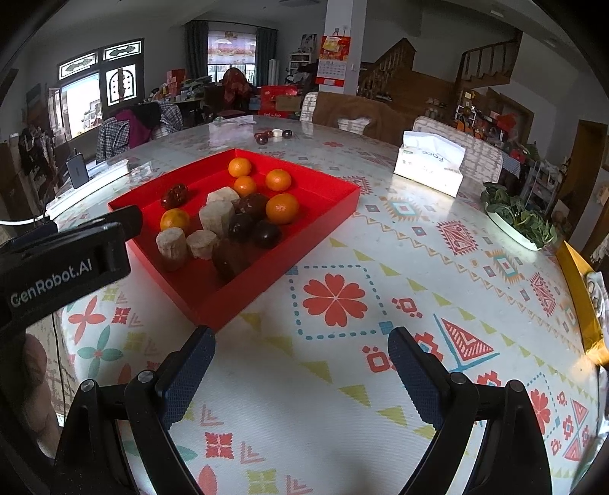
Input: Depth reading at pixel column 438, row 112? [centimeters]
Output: 245.1
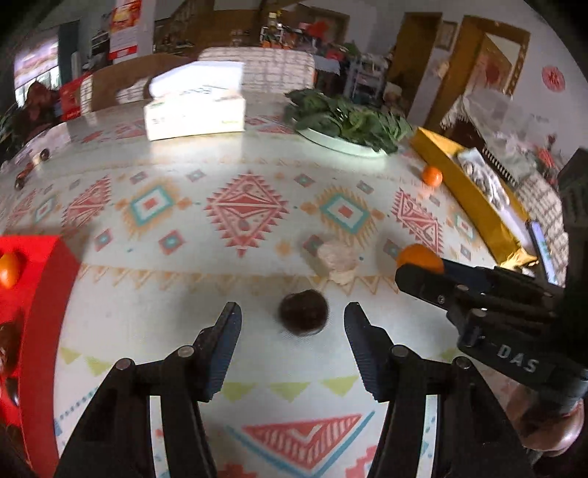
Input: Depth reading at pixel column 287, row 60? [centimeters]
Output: 58.5
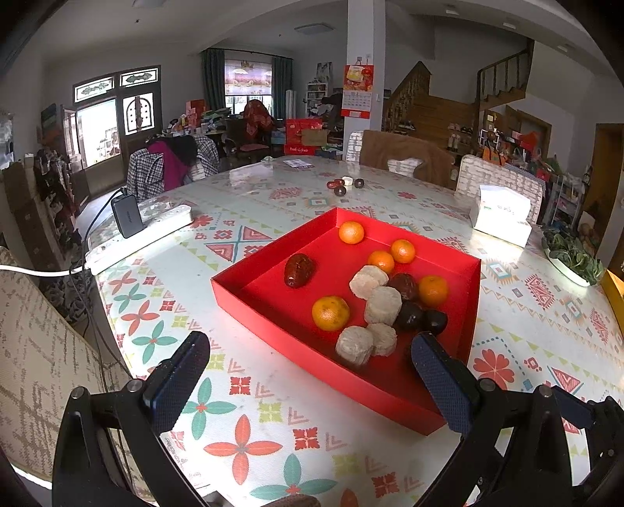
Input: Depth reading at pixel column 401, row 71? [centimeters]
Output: 317.4
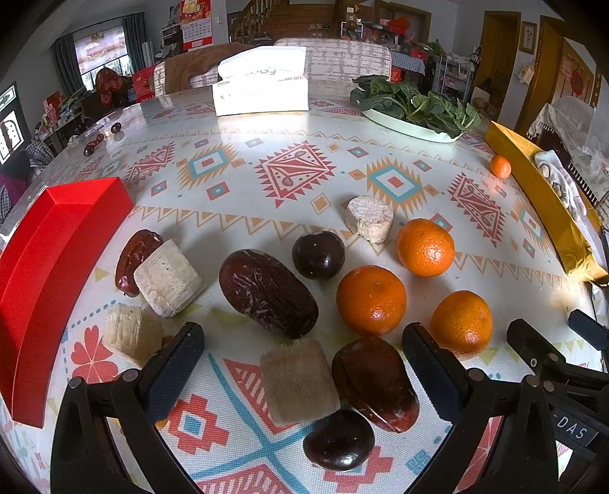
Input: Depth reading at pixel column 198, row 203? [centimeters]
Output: 17.5
